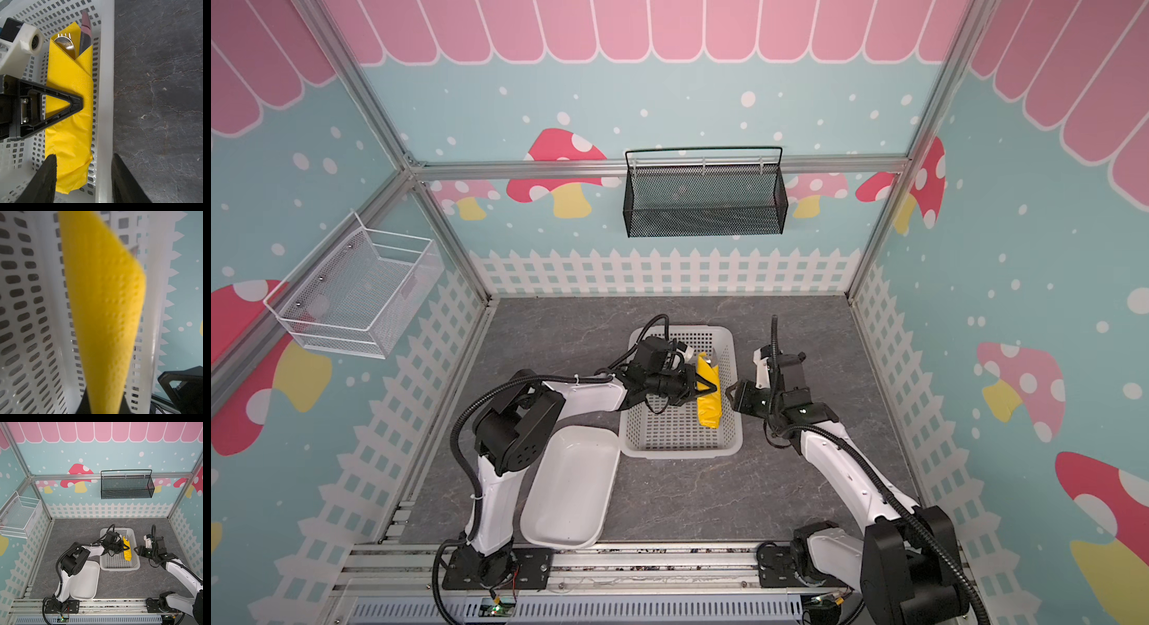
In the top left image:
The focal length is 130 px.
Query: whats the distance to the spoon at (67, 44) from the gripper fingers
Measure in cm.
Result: Something like 13.8 centimetres.
